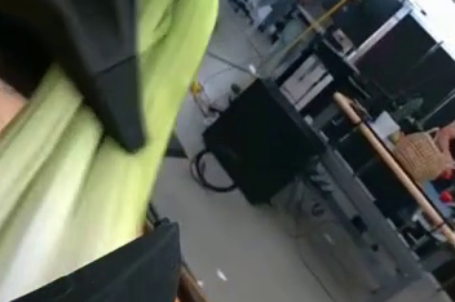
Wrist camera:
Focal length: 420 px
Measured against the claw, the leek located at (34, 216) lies left.
